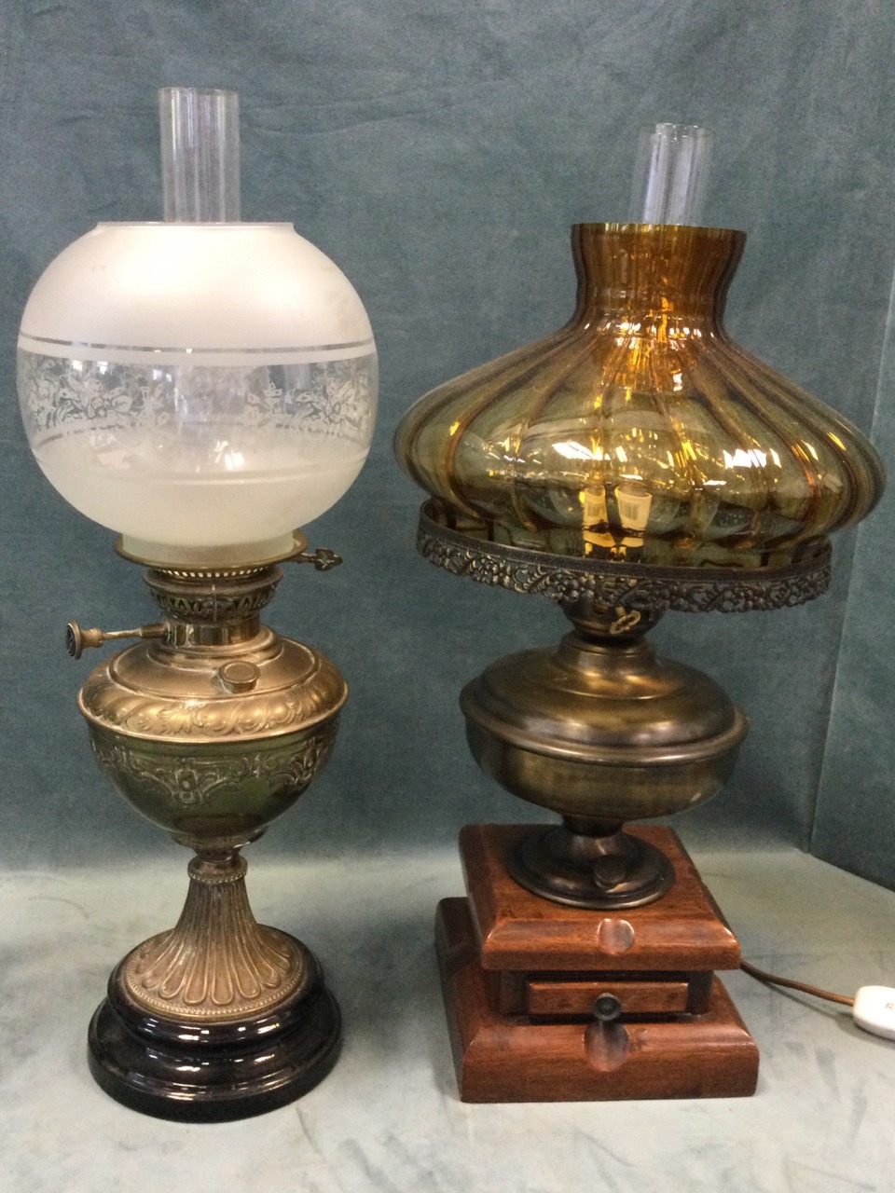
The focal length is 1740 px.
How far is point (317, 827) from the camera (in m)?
1.298
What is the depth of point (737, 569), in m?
0.929
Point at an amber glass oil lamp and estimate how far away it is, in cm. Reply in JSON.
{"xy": [597, 712], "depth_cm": 101.9}
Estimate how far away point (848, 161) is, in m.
1.193
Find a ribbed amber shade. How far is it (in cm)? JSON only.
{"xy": [642, 425], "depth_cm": 91.8}
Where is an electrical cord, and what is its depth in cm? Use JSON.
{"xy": [795, 984], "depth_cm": 116.2}
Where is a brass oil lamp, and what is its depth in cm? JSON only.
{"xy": [213, 511], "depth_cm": 92.0}
